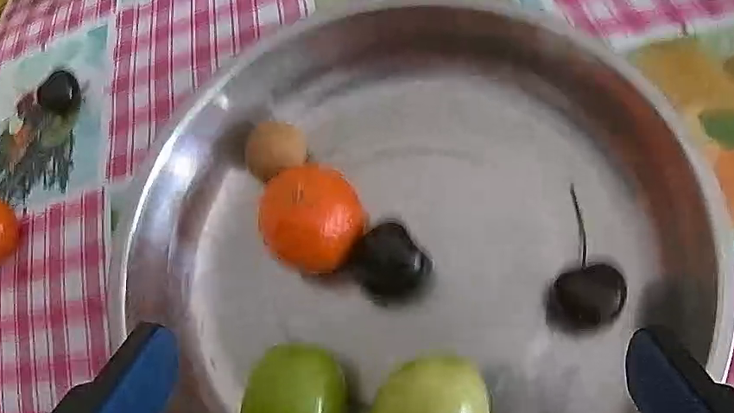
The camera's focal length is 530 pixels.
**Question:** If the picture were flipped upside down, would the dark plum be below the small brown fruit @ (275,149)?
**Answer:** No

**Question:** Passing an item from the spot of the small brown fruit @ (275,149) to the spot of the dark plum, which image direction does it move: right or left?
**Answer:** Right

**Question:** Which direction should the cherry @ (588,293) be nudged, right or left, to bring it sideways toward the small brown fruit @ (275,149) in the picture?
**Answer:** Left

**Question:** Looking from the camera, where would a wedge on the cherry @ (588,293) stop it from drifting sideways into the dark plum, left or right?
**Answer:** Left

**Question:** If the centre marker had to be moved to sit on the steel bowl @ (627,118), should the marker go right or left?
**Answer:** Right

